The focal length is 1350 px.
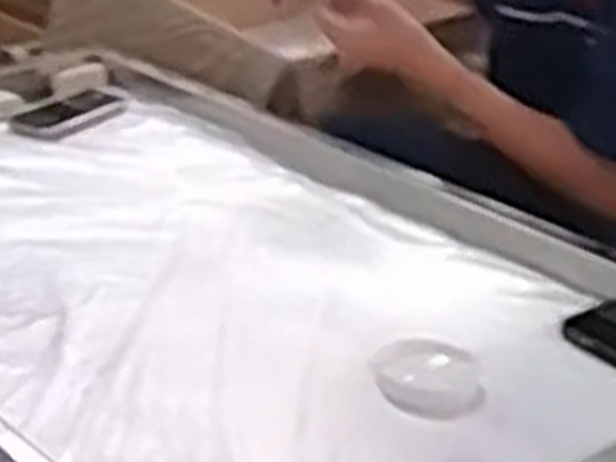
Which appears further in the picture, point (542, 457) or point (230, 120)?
point (230, 120)

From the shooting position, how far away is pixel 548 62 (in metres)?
1.46

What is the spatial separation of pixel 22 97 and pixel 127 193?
0.977 feet

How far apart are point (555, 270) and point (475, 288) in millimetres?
80

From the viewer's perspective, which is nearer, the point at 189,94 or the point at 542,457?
the point at 542,457

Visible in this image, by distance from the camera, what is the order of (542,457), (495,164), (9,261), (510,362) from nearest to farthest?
(542,457)
(510,362)
(9,261)
(495,164)

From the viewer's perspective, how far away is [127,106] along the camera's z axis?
1618 mm

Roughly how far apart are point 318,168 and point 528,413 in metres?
0.53

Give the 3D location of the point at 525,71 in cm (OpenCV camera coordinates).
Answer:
(22.6, -16.8, 148.0)

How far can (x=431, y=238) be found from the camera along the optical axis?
134.1cm

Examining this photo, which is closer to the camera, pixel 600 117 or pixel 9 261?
pixel 9 261

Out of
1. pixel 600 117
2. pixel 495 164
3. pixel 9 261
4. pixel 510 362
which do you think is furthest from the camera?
pixel 495 164

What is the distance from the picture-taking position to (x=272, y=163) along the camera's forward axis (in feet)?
4.91

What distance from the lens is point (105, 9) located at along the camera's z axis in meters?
1.85

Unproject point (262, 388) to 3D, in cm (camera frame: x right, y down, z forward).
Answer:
(-3.5, 12.2, 104.3)

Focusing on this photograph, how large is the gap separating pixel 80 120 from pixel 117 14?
1.010 ft

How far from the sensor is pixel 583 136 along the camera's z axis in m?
1.37

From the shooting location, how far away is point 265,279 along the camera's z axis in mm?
1228

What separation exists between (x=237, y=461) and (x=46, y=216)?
473 millimetres

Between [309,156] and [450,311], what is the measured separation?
1.239 ft

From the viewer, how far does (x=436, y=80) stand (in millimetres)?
1437

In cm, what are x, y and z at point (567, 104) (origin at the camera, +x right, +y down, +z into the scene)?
(25.4, -12.5, 139.4)

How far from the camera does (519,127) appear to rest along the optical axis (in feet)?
4.58
